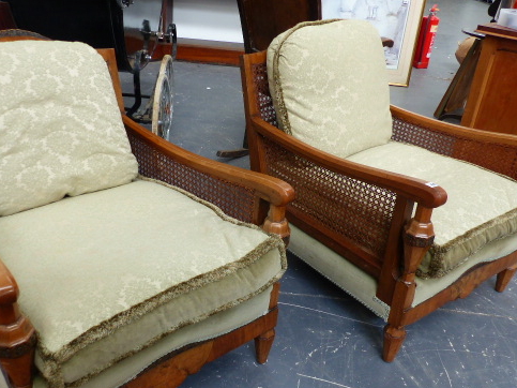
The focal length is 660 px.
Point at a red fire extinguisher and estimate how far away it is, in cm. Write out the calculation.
Pixel: (426, 38)
Edges: (420, 66), (436, 4)
Size in the image = sqrt((436 - 420)^2 + (66 - 4)^2) = 64 px
Physical size ≈ 44.1 cm
Distance from the camera = focal length * physical size / size in the image = 660 * 44.1 / 64 = 454.8 cm
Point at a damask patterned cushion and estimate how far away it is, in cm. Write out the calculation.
Pixel: (126, 272)
Edges: (19, 289), (283, 247)
Size in the image = sqrt((283 - 19)^2 + (289 - 247)^2) = 267 px
Physical size ≈ 57.7 cm
Distance from the camera = focal length * physical size / size in the image = 660 * 57.7 / 267 = 142.6 cm
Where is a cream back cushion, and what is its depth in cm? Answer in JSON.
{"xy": [30, 124], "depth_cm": 159.5}
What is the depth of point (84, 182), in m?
1.676
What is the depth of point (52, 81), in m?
1.629
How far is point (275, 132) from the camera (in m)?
1.840
